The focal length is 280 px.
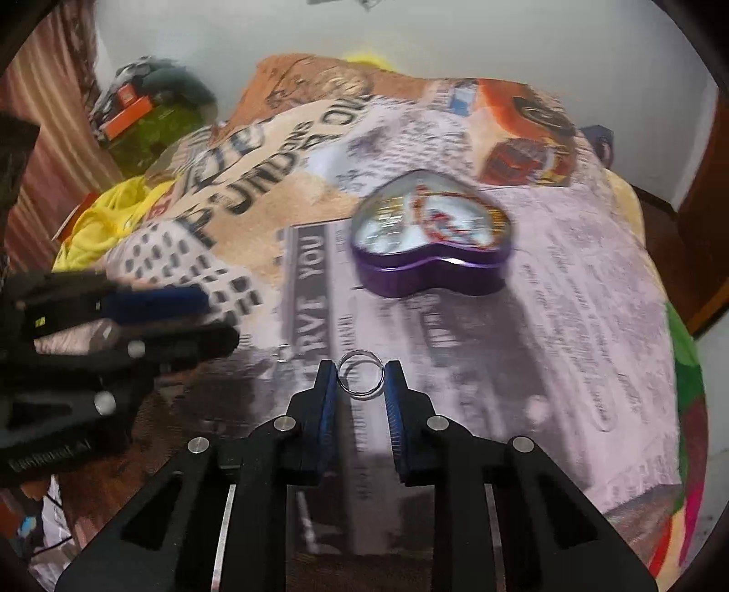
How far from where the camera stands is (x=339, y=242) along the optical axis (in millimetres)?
198

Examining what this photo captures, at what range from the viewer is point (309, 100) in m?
0.413

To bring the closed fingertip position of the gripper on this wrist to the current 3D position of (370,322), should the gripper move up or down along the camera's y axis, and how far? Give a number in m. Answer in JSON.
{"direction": "up", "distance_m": 0.025}

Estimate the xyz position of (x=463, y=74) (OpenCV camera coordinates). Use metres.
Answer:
(0.490, -1.031, 0.887)

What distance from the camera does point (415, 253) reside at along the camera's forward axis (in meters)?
0.140

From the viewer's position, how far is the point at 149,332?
86mm

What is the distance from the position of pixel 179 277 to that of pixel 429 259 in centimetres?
16.0

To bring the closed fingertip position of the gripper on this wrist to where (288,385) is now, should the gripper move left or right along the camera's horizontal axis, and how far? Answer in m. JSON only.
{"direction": "left", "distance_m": 0.035}

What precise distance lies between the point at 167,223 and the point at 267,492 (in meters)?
0.198

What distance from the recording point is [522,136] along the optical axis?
35.1cm

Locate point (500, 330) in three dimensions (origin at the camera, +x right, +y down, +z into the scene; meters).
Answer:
(0.078, 0.015, 0.135)

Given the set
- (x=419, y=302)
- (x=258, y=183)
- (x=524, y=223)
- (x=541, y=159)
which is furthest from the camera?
(x=541, y=159)

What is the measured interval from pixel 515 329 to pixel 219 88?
70.53 inches

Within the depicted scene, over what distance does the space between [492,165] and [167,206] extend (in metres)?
0.364

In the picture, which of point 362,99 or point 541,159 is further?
point 362,99

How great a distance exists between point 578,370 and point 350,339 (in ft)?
0.418

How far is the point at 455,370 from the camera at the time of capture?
0.125 m

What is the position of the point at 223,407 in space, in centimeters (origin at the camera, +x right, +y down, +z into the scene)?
(-6.3, 5.1, 11.7)

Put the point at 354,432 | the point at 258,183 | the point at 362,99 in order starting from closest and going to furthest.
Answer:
the point at 354,432 → the point at 258,183 → the point at 362,99

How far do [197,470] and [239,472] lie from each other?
0.012 meters

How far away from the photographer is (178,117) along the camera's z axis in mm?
1099

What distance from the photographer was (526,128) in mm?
363

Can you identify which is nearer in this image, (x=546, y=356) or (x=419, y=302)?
(x=546, y=356)

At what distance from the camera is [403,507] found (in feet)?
0.292

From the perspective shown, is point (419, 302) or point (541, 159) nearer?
point (419, 302)

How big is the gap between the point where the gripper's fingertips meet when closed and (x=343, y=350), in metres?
0.020

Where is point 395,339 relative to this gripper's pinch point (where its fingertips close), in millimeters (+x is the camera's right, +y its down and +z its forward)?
(20, -17, 13)
